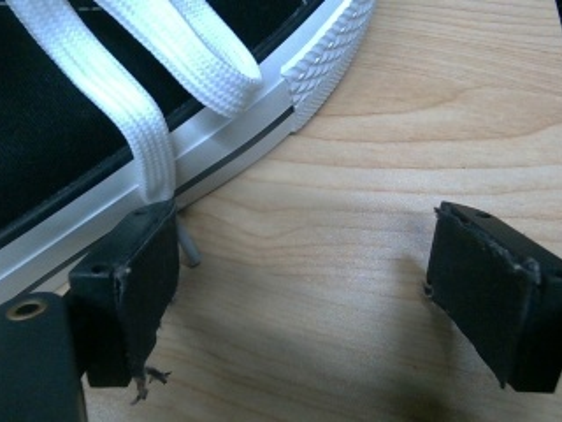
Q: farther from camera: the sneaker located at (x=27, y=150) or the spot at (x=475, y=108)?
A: The spot at (x=475, y=108).
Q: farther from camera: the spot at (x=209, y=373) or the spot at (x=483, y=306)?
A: The spot at (x=209, y=373).
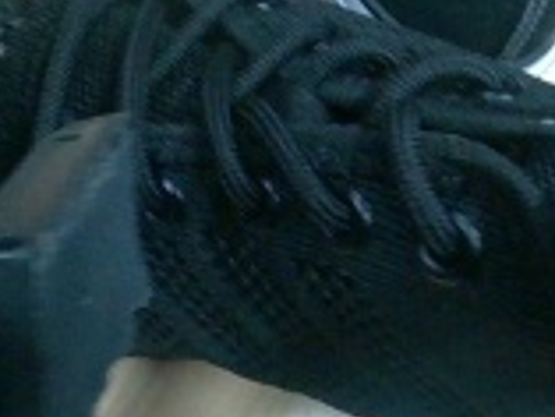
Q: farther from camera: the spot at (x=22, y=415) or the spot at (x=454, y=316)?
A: The spot at (x=454, y=316).
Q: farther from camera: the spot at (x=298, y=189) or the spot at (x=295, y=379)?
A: The spot at (x=295, y=379).
